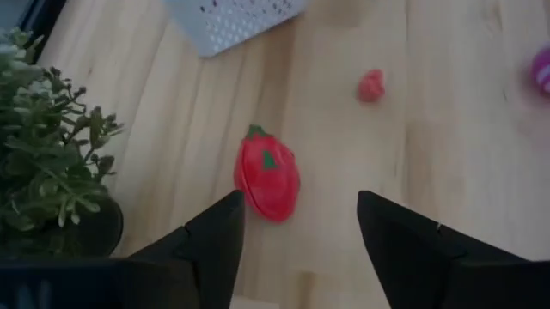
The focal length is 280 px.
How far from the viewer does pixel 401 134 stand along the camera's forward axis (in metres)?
0.248

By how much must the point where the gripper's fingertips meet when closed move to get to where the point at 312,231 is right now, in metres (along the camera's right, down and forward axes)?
(0.019, 0.041, 0.117)

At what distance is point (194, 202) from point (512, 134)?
28.5cm

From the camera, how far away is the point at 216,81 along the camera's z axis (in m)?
0.278

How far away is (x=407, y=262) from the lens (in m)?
0.074

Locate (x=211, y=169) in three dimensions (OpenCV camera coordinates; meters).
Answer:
(-0.058, 0.011, 0.249)

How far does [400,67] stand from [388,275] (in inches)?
9.44

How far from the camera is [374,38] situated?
0.284m

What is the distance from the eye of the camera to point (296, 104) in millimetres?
265

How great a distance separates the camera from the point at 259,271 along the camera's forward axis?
0.719 feet

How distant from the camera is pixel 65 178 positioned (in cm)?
11.5

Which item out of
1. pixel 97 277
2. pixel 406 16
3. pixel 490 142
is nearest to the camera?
pixel 97 277

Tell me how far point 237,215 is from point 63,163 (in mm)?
83

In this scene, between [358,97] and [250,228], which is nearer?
[250,228]

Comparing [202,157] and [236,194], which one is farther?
[202,157]

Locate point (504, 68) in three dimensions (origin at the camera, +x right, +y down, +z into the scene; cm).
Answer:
(21.8, -8.5, 26.4)

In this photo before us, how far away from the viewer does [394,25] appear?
0.287m

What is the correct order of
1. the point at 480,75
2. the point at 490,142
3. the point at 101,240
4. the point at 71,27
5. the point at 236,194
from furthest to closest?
the point at 71,27, the point at 480,75, the point at 490,142, the point at 101,240, the point at 236,194

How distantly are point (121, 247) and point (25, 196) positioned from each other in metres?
0.143

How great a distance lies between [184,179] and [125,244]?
7.2 cm

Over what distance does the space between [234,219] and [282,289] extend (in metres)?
0.153

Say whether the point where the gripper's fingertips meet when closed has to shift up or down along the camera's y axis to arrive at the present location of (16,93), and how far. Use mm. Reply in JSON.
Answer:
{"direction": "up", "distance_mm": 46}

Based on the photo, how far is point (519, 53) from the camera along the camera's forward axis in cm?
26.8

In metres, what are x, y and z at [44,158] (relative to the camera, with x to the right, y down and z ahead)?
(-0.097, 0.000, 0.114)

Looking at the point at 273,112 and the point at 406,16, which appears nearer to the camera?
the point at 273,112

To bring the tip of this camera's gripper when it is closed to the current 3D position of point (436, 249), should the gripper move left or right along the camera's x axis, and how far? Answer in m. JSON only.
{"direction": "right", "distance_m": 0.026}

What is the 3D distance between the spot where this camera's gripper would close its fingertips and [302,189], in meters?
0.129
